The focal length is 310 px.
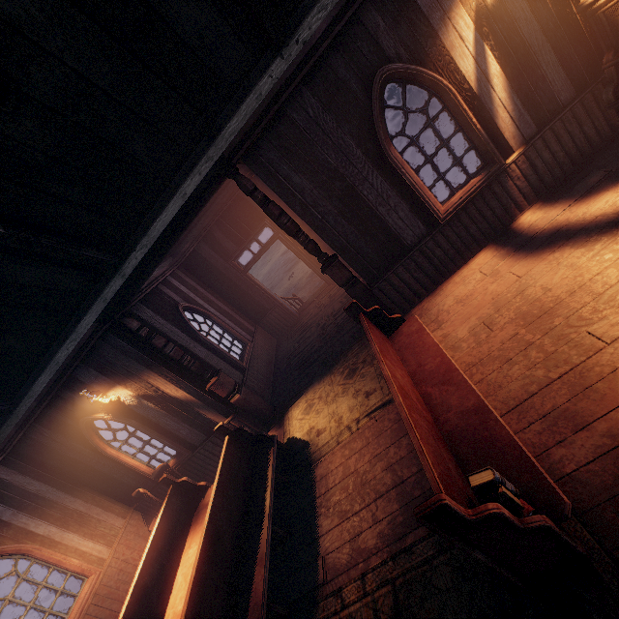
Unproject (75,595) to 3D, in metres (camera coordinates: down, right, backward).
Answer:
(5.43, -4.44, -5.88)

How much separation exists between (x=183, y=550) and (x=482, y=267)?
6.73 m

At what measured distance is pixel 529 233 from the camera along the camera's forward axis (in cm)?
457

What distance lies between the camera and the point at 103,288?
5301 mm

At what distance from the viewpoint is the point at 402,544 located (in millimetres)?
3111

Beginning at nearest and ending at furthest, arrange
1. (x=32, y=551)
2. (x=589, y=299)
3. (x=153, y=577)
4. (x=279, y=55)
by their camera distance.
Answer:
(x=589, y=299), (x=279, y=55), (x=153, y=577), (x=32, y=551)

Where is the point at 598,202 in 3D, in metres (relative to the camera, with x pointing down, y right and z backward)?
(-1.38, 3.73, -4.00)

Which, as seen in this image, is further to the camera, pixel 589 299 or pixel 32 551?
pixel 32 551

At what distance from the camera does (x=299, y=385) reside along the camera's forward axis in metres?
6.90

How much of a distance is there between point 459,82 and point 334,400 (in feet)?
16.9

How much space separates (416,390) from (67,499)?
26.2ft

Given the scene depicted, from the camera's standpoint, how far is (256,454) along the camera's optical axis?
212 inches

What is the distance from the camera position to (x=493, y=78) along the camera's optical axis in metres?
4.23

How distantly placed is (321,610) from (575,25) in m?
7.67

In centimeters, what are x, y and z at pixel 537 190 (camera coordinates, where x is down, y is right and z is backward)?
(-186, 355, -482)

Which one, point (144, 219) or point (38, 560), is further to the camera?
point (38, 560)

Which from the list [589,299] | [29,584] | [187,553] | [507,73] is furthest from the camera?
[29,584]

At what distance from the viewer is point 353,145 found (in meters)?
4.49

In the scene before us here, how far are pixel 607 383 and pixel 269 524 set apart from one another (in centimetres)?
400

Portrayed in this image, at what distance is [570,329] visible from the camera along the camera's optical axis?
10.6 ft

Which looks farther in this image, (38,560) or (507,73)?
(38,560)

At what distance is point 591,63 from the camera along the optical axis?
420 centimetres

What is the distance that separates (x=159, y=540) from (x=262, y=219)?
24.2ft
